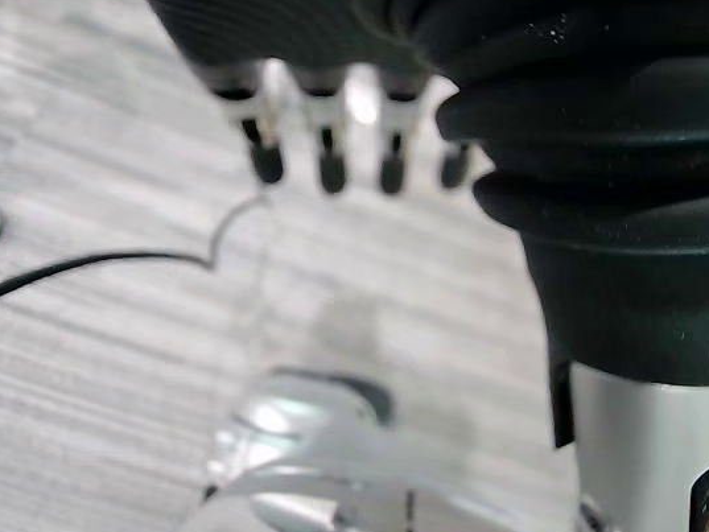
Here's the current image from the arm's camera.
Operator: distance from camera to the floor at (69, 335)?
Robot: 0.49 metres
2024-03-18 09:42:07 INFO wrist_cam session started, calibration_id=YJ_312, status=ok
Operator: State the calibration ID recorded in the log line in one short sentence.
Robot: The calibration ID is YJ_312.
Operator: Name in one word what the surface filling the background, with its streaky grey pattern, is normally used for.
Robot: Walking
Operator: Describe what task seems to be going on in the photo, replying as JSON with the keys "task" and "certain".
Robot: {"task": "unclear; no object is visibly being handled", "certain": false}
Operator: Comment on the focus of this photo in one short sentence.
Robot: Much of the photo is blurry, especially the background and the parts near the bottom.
Operator: Quick check: how far is the floor at (69, 335) from point (498, 292)?
Robot: 0.61 metres
Operator: between point (40, 217) and point (498, 292) which is further from camera
Robot: point (498, 292)
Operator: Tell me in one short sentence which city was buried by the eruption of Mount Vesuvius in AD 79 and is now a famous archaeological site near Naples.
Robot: Pompeii was buried by the eruption of Mount Vesuvius in AD 79.
Operator: If I drew a straight line from point (104, 98) to point (246, 116), how long would it be?
Robot: 0.58 metres
